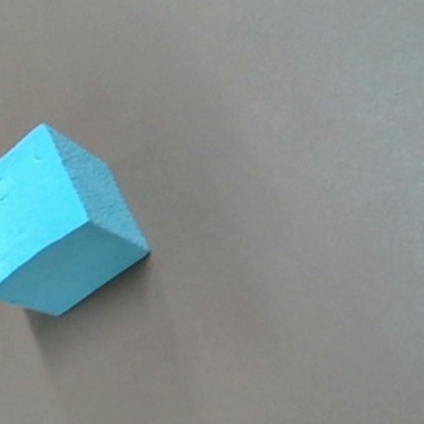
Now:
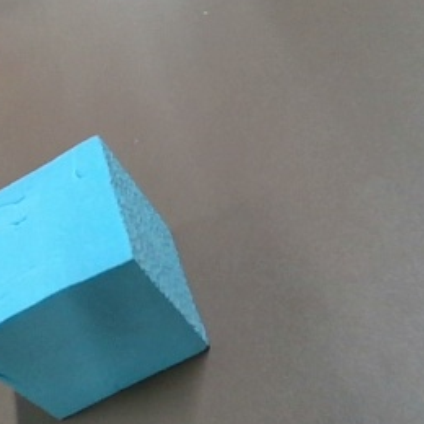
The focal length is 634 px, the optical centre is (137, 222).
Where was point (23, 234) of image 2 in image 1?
[8, 207]
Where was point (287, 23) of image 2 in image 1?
out of view
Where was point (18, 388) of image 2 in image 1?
[27, 305]
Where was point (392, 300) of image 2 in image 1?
[264, 204]
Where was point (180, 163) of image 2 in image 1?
[106, 107]
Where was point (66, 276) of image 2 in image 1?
[46, 237]
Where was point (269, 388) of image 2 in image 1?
[193, 275]
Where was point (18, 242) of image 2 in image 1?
[6, 214]
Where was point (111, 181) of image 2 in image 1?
[62, 161]
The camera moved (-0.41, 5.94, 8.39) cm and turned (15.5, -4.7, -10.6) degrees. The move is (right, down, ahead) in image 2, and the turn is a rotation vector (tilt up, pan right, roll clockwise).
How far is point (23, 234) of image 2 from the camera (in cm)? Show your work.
Match in image 1: (8, 207)
Lens distortion: small
With the camera's turn undone = (8, 207) rotated by (-15.5, 4.7, 10.6) degrees = (48, 361)
Parallax in y = 361 - 234 = 127 px
Pixels from centre = 361 - 222 = 139 px
Depth = (focal length * move down - pixels from centre * move ahead) / parallax = (634 * 5.94 - 139 * 8.39) / 127 = (3765.96 - 1166.21) / 127 = 2599.75 / 127 = 20.5 cm
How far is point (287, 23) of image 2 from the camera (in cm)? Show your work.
Match in image 1: out of view, so can't triangulate
Depth: about 30.5 cm
